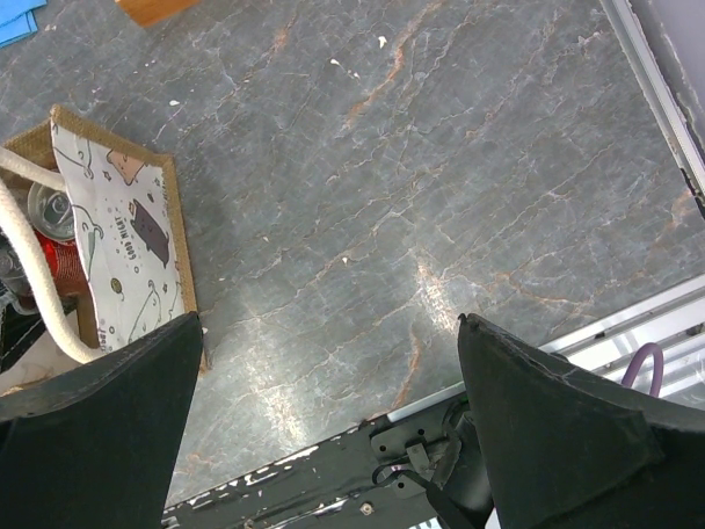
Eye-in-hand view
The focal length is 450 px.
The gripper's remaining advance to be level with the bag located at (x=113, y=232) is 152 millimeters.
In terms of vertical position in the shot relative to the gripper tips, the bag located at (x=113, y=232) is further up.
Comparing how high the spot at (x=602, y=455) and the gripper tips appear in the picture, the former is lower.
